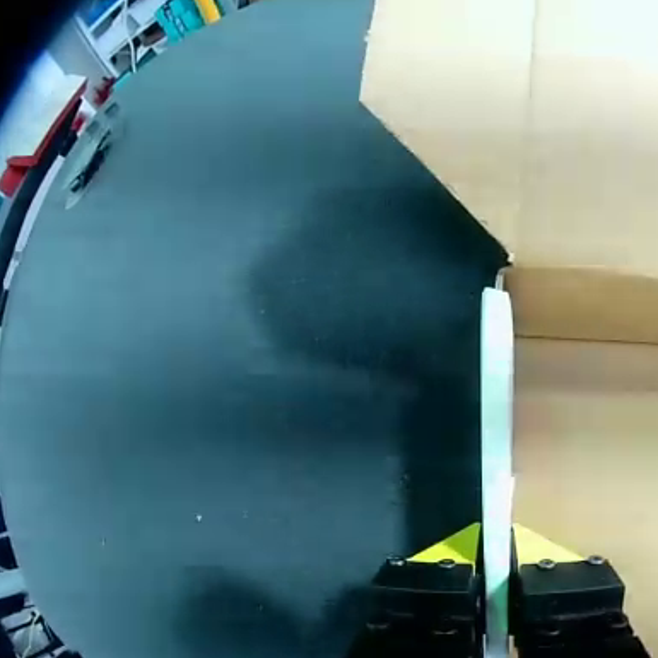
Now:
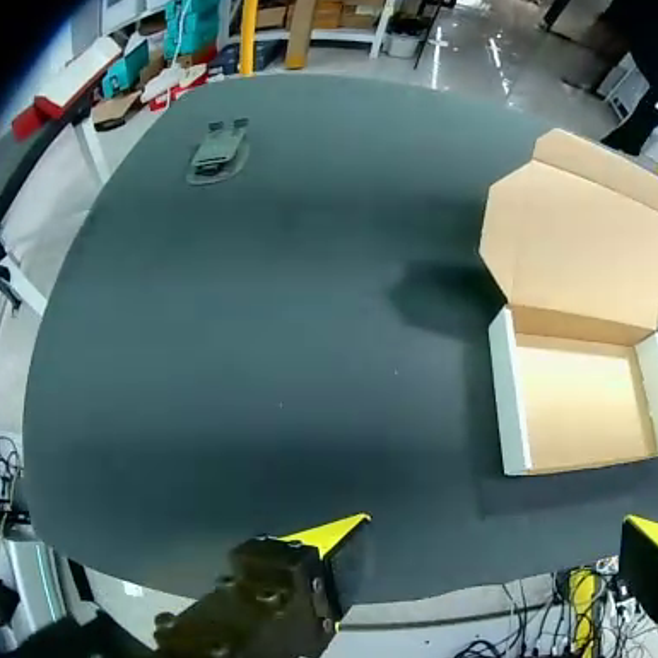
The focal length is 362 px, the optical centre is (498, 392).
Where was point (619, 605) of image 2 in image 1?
out of view
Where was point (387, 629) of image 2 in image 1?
hidden
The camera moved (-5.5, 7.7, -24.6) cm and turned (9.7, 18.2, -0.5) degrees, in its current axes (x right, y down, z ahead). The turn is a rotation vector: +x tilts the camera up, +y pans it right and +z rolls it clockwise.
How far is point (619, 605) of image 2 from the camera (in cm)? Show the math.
Same point in image 1: out of view, so can't triangulate
Estimated depth ≈ 109.5 cm
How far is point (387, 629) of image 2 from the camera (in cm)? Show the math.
Same point in image 1: hidden, so can't triangulate
Estimated depth ≈ 77.3 cm
